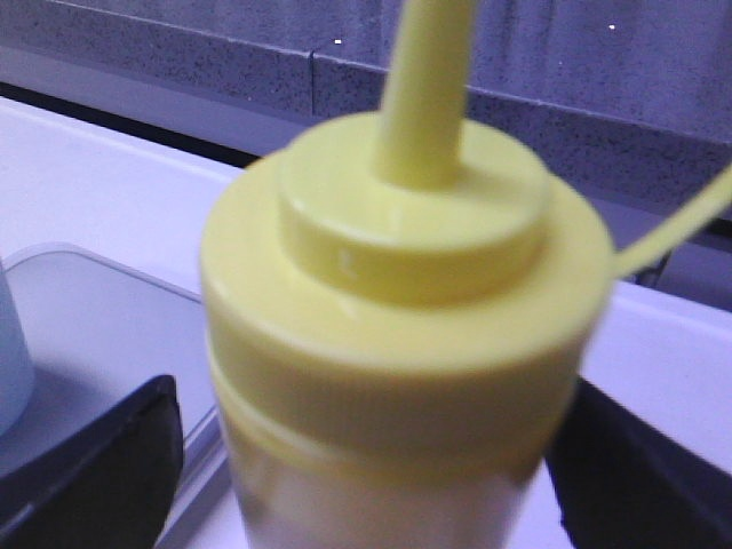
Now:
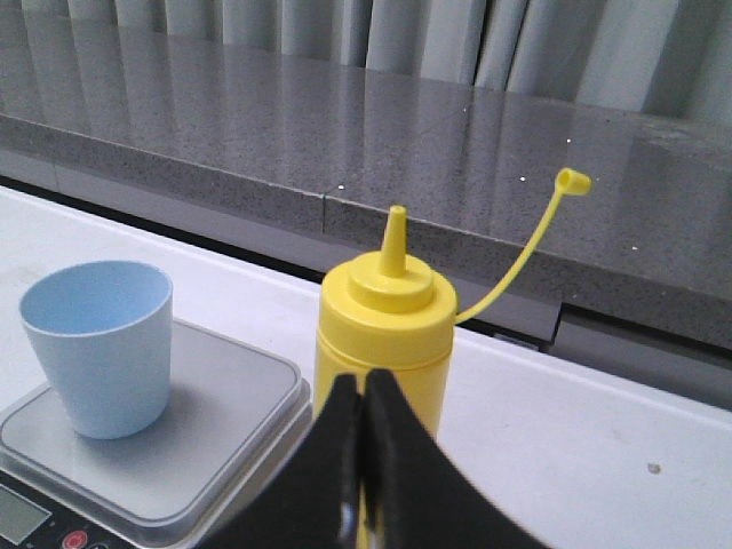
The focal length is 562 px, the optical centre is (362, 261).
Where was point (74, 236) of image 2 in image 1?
out of view
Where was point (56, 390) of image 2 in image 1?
out of view
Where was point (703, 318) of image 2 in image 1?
out of view
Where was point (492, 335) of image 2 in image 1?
hidden
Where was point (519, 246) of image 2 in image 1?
[628, 122]
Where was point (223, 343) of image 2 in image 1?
[144, 291]
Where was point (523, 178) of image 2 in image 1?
[612, 27]
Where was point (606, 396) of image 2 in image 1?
out of view
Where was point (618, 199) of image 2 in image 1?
out of view
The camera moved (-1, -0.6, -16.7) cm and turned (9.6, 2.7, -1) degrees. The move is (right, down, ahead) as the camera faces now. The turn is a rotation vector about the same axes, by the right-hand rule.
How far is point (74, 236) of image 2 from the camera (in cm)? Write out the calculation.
Match in image 1: out of view, so can't triangulate
Depth by eye ≈ 62.0 cm
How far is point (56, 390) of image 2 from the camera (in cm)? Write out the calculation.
Match in image 1: out of view, so can't triangulate
Depth by eye ≈ 31.0 cm
